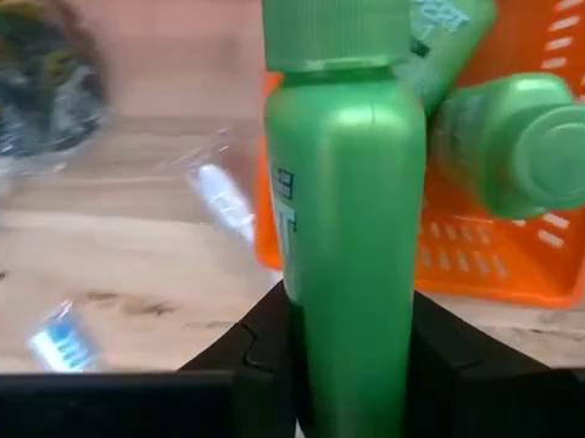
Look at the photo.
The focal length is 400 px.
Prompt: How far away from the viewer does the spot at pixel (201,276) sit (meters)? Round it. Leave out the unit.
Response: 0.21

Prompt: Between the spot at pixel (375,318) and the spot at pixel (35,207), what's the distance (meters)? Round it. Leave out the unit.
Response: 0.22

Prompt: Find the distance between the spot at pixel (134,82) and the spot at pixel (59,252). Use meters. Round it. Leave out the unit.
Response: 0.11

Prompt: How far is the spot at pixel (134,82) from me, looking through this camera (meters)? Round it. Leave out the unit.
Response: 0.19

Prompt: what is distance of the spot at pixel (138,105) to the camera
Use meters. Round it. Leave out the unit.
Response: 0.19

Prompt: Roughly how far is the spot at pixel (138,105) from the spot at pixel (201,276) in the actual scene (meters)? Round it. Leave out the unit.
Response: 0.09

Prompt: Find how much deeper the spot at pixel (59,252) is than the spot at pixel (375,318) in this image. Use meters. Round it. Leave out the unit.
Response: 0.16

